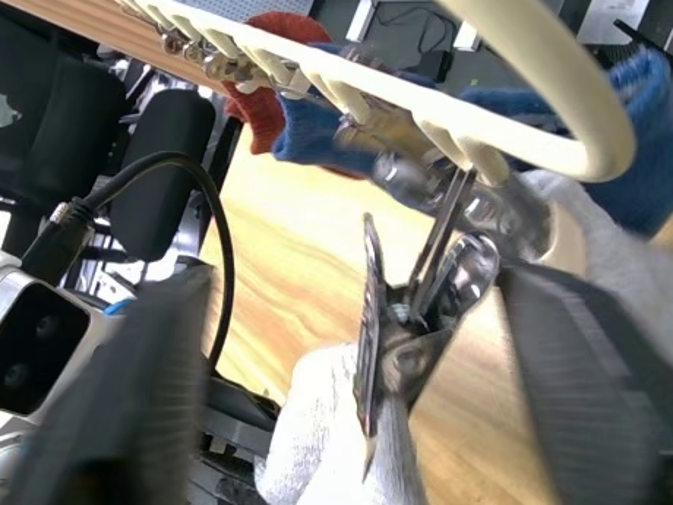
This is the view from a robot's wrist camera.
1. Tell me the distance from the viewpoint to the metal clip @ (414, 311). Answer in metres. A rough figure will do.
0.11
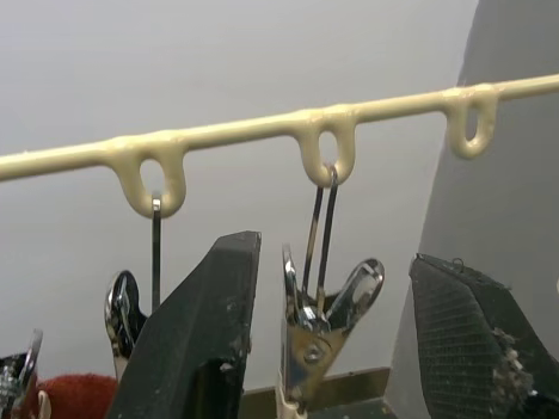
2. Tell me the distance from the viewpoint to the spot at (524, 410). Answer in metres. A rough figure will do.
0.06
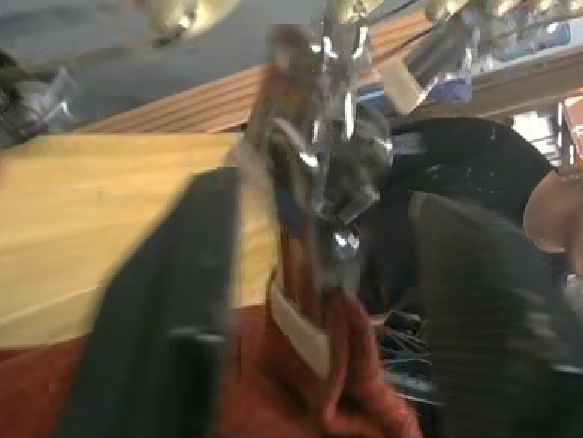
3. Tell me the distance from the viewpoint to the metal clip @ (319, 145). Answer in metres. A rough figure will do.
0.10
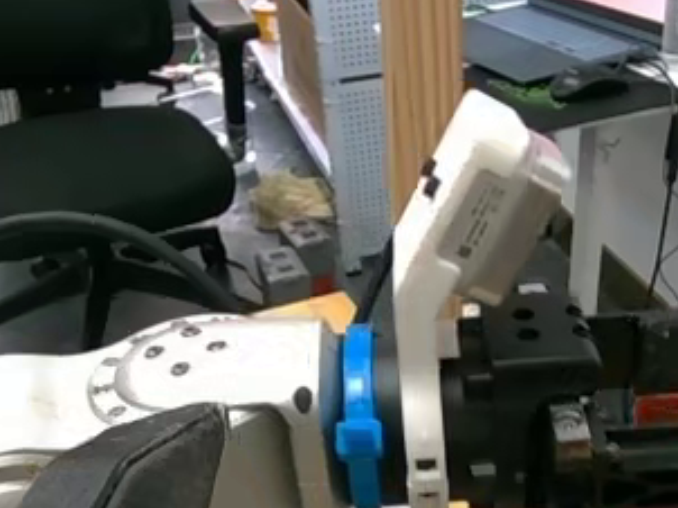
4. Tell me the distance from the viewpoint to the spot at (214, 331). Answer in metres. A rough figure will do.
0.24
